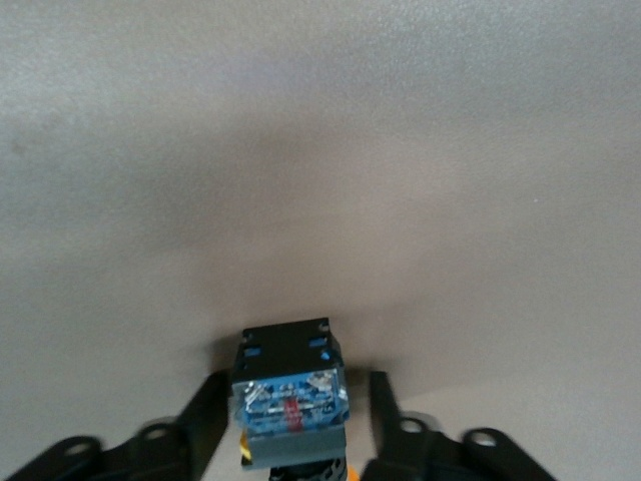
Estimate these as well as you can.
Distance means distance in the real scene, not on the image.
How distant is the spot at [319, 138] from the spot at [335, 24]? 0.031 meters
Let me know the depth of the spot at [144, 63]. 0.106 meters
Distance between the spot at [144, 63] and the spot at [70, 391] please 0.123 meters
